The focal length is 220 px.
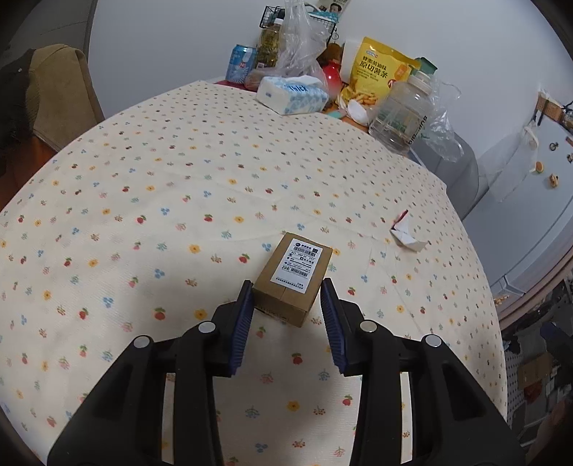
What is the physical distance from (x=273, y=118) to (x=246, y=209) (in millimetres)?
254

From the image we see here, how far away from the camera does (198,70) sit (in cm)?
77.9

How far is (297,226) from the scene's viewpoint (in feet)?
0.666

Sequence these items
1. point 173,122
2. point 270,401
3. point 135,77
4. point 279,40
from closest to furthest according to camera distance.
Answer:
point 270,401 < point 173,122 < point 279,40 < point 135,77

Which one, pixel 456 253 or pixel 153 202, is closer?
pixel 153 202

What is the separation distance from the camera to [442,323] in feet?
0.591

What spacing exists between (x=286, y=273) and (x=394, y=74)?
75.4 centimetres

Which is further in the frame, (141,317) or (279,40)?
(279,40)

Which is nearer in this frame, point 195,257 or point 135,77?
point 195,257

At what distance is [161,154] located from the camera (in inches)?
8.30

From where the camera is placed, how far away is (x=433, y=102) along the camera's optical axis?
0.434m

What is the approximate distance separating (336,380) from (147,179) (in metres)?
0.231

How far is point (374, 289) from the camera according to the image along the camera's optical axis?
183 mm

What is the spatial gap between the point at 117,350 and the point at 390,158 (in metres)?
0.534

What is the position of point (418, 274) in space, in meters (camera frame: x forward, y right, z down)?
(0.216, 0.148, 0.047)

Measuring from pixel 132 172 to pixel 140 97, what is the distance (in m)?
1.178

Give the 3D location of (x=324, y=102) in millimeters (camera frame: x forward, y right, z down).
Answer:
(448, 87, -299)

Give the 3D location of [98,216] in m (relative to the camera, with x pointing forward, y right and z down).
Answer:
(0.136, -0.157, -0.013)

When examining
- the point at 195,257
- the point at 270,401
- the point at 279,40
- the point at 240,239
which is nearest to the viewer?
the point at 270,401

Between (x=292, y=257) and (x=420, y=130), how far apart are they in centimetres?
52.9

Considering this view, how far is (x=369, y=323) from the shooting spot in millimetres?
77

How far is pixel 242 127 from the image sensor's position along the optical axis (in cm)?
30.3

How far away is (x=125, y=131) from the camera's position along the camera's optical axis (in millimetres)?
219
